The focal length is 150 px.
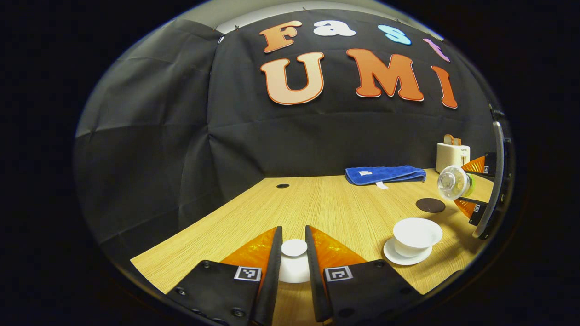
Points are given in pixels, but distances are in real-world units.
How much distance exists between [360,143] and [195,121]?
789 mm

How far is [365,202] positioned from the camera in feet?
1.289

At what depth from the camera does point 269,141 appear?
0.718m

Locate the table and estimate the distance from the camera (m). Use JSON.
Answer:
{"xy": [328, 209], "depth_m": 0.388}

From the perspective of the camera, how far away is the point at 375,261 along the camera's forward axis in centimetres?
6.0

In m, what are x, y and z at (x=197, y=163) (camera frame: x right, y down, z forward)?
(-0.433, 0.003, 0.593)

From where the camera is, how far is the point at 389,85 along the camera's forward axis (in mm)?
472

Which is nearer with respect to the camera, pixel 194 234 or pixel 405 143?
pixel 194 234

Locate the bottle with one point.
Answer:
(452, 182)

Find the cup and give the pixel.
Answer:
(416, 233)

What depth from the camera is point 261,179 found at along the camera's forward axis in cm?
79.1

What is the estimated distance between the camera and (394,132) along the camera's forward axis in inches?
21.49

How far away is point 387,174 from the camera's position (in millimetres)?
534

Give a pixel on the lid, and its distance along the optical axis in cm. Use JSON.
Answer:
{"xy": [294, 248], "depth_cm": 10.1}

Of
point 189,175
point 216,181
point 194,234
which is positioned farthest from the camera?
point 216,181

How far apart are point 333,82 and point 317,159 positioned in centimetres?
42.7

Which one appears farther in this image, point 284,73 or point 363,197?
point 284,73

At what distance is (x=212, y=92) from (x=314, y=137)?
616 millimetres

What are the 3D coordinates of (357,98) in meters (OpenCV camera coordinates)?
(0.302, -0.330, 0.553)

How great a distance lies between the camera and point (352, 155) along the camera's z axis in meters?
0.646

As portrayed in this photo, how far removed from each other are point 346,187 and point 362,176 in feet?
0.329
